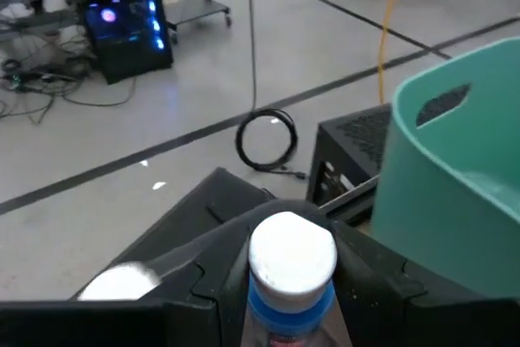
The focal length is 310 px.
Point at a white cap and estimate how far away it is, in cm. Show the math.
Location: (294, 255)
Edge pixels: (267, 303), (308, 221)
Apparent size = √((308 - 267)² + (303 - 221)²) = 92 px
Real size ≈ 2.8 cm
Distance from the camera = focal length · real size / apparent size = 310 · 2.8 / 92 = 9.4 cm
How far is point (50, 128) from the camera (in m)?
1.698
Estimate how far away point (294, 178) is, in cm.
144.2
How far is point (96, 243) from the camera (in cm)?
121.8
